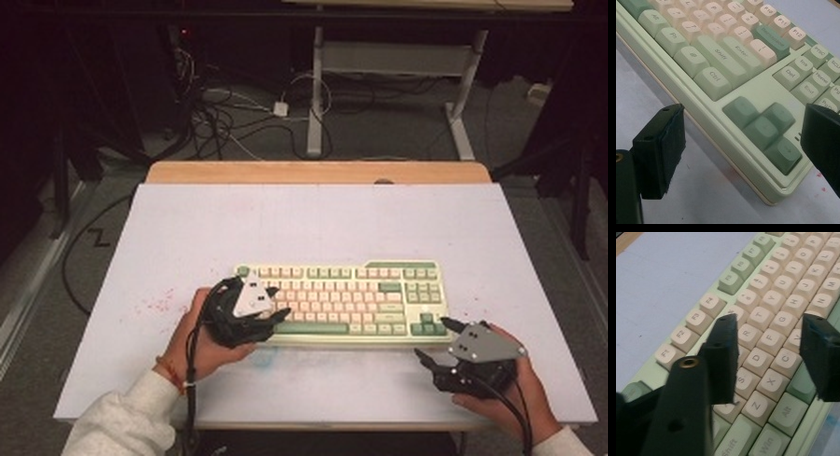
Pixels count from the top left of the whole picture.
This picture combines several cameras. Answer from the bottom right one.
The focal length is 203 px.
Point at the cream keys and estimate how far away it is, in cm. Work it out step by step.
Position in the image: (766, 341)
Edge pixels: (761, 336), (780, 347)
Apparent span = √((780 - 761)² + (347 - 336)²) = 22 px
Real span ≈ 1.7 cm
Depth = focal length × real span / apparent span = 203 × 1.7 / 22 = 15.7 cm
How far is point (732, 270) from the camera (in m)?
0.190
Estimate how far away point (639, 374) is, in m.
0.164
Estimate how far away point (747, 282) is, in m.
0.187
